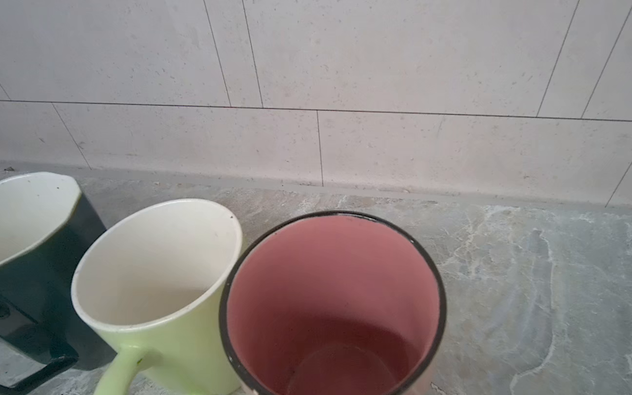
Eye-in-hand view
How far back from the lens is point (447,81)?
=> roughly 31.1 cm
How far is it from point (409,150) over to point (112,63)?
=> roughly 33.3 cm
Q: distance between point (447,81) and point (557,25)?
=> roughly 8.8 cm
Camera distance of point (112,63)?
=> roughly 38.7 cm
Point (418,127) — depth?
=> roughly 34.3 cm
Check whether point (557,25) lies at a greater depth than point (409,150).
=> no
Tell me how far it is between point (596,132) and point (411,162).
=> roughly 17.1 cm
